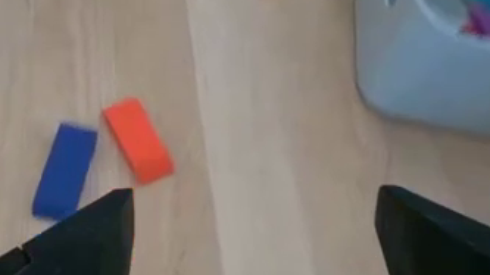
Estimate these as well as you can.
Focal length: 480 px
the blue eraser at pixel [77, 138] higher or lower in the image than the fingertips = higher
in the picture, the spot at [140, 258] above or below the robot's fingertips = below
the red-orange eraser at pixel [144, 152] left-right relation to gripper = left
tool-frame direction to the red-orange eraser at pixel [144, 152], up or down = down
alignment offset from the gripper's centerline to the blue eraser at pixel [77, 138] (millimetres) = 78 left, 37 down
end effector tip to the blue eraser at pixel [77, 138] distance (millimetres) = 156
